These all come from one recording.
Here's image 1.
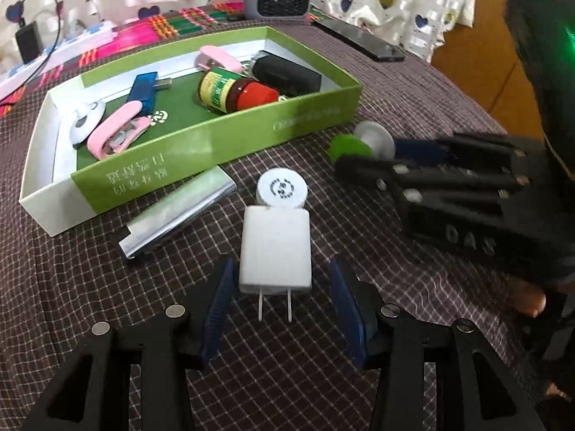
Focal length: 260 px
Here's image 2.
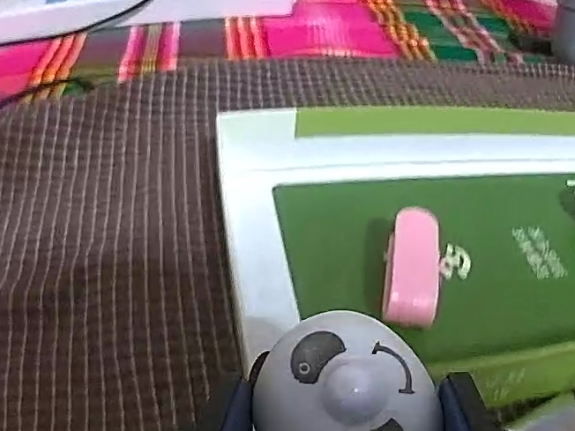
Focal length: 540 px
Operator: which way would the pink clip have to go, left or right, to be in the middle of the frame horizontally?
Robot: left
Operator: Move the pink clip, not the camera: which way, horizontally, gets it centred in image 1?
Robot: right
